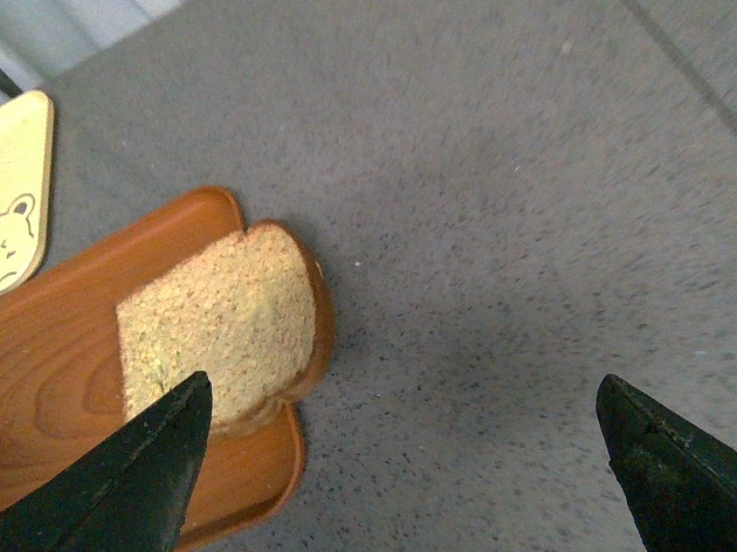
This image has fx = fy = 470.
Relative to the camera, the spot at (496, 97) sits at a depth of 29.6 cm.
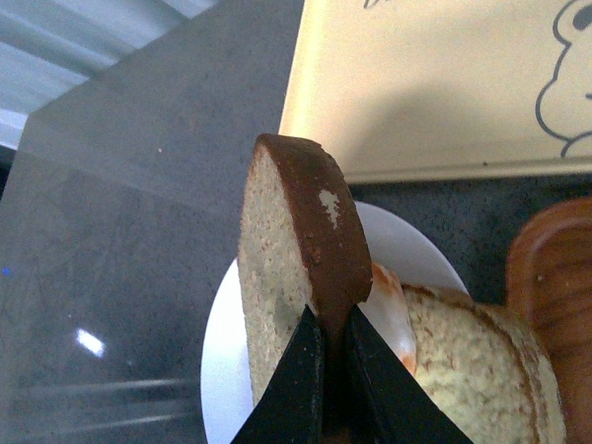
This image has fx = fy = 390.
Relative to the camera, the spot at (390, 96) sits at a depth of 26.2 cm.
